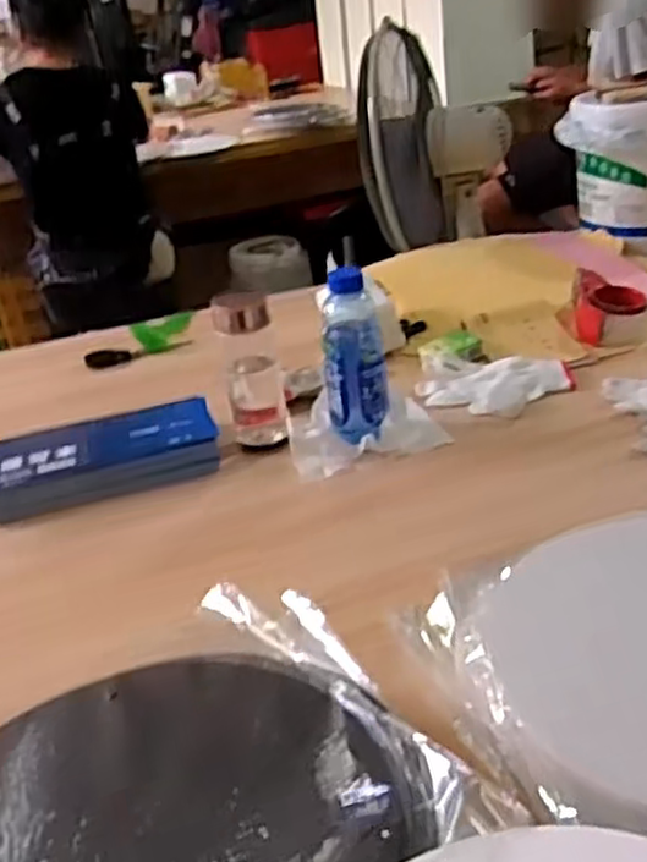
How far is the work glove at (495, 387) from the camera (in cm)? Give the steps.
Endpoints: (416, 389), (573, 386)
True span ~ 20.2 cm
Span in the image = sqrt((573 - 416)**2 + (389 - 386)**2) = 157 px
Focal length ~ 880 px
Depth = focal length * true span / span in the image = 880 * 20.2 / 157 = 113.2 cm
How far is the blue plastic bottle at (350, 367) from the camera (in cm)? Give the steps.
Endpoints: (348, 266), (360, 445)
True span ~ 20.7 cm
Span in the image = sqrt((360 - 348)**2 + (445 - 266)**2) = 179 px
Depth = focal length * true span / span in the image = 880 * 20.7 / 179 = 101.8 cm
